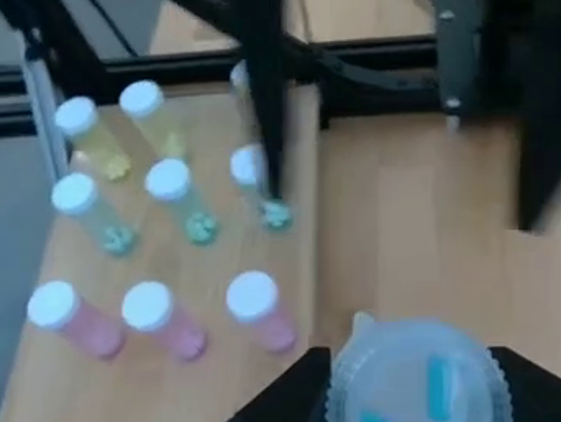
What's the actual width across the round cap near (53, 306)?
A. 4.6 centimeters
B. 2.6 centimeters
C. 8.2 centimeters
B
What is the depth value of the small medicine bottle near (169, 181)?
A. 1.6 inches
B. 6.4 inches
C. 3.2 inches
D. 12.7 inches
D
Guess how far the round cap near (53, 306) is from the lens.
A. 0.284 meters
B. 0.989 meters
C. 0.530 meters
A
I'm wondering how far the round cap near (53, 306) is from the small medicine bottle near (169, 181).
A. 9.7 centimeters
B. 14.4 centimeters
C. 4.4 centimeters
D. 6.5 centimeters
A
